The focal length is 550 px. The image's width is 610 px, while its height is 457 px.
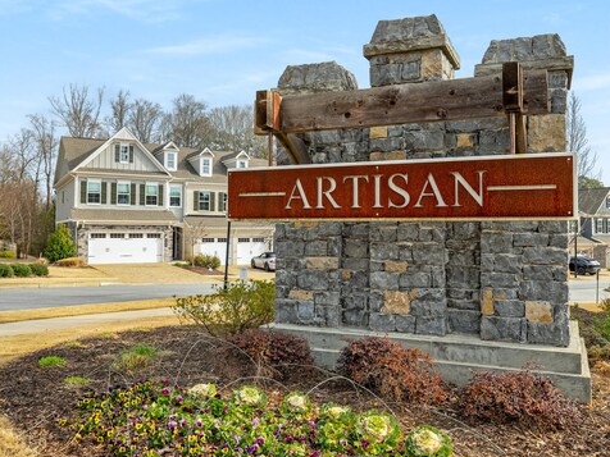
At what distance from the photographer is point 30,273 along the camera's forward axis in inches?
1009

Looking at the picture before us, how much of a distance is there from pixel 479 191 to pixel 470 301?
156 cm

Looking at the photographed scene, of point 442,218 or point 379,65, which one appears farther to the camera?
point 379,65

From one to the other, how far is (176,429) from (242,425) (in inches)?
21.7

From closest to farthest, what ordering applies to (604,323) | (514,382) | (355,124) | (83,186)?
(514,382) < (355,124) < (604,323) < (83,186)

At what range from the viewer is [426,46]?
671 centimetres

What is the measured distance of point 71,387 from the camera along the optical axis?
20.5 feet

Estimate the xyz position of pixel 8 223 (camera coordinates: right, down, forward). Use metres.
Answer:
(-21.55, -0.39, 39.72)

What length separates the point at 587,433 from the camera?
5.12 meters

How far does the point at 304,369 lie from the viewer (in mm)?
6630

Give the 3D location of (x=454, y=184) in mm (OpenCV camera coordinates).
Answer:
(1599, -468, 5824)

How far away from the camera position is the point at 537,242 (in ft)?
20.4

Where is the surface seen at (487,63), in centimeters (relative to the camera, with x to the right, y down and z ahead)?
(226, -205, 668)

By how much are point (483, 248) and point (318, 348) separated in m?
2.39

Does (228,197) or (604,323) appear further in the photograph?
(604,323)

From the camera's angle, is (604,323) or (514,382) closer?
(514,382)

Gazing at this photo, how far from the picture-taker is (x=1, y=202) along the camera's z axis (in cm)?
3908

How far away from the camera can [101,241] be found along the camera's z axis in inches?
1291

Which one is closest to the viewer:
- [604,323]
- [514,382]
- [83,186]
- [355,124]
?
[514,382]

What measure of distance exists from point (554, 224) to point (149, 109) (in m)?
51.2

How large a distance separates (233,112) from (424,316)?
52.0 meters

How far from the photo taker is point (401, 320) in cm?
673

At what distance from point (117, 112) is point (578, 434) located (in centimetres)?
5216
